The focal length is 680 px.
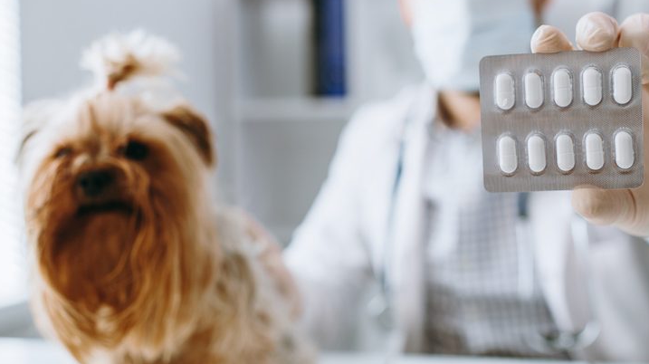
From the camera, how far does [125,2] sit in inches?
70.3

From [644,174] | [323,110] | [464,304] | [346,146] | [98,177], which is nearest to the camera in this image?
[644,174]

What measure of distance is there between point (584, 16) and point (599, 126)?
94 millimetres

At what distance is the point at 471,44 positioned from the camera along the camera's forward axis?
1083 mm

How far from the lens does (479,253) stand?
1.41m

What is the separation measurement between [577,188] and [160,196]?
0.44 metres

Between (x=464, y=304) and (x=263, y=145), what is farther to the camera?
(x=263, y=145)

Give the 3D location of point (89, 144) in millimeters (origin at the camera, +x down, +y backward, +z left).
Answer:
(-39, -724, 244)

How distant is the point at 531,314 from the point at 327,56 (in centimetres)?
121

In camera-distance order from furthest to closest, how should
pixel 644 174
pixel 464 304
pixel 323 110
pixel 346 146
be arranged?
pixel 323 110 > pixel 346 146 > pixel 464 304 > pixel 644 174

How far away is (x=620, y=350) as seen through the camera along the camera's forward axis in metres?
1.33

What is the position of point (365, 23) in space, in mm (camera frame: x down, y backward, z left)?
(-521, -2235, -134)

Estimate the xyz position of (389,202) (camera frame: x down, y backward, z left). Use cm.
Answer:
(4, -148, -14)

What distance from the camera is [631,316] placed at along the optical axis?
1.34 metres

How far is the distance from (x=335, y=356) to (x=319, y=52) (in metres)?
1.34

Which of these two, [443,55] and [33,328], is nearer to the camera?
[443,55]

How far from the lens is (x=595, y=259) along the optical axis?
1.35 metres

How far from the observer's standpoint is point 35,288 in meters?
0.74

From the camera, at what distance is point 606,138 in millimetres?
433

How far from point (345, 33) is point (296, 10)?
0.20 metres

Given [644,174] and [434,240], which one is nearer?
[644,174]

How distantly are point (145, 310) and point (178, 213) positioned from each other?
0.35ft

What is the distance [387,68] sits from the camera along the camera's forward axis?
7.64 ft
